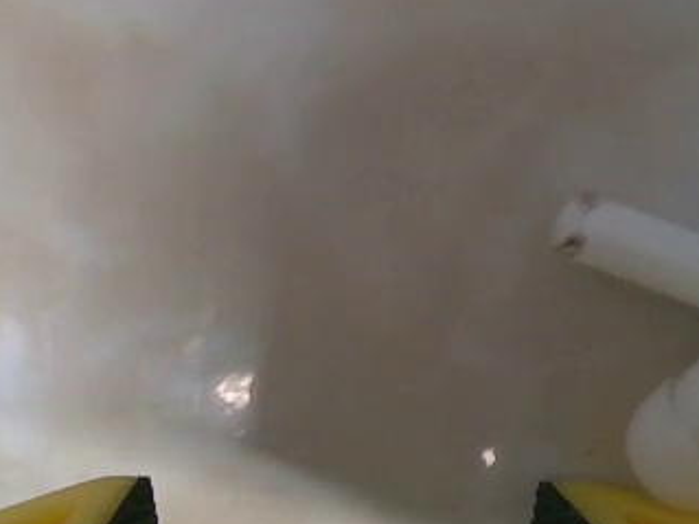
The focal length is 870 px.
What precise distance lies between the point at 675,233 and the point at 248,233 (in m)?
0.045

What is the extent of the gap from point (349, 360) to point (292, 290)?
0.033ft

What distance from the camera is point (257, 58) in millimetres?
91

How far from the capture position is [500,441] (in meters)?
0.094

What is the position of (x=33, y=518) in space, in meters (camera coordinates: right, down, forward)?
(-0.029, 0.024, 0.082)

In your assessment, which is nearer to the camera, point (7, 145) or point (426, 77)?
point (426, 77)

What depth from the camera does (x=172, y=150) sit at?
0.098 meters

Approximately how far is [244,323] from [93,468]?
3.3 cm

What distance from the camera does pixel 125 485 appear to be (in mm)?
89

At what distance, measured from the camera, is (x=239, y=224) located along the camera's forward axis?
0.320 ft

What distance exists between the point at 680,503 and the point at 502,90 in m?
0.043

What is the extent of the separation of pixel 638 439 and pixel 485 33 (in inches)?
1.69

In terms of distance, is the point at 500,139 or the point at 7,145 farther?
the point at 7,145

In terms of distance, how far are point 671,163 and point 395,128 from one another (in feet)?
0.088

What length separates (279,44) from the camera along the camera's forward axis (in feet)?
0.294

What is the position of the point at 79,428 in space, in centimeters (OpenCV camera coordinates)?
(-3.5, 2.2, 11.5)

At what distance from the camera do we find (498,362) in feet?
0.301

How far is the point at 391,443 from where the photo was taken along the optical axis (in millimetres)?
99

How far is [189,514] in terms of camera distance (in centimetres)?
11.2

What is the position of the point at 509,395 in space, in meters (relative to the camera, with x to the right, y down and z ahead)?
(0.017, 0.014, 0.092)
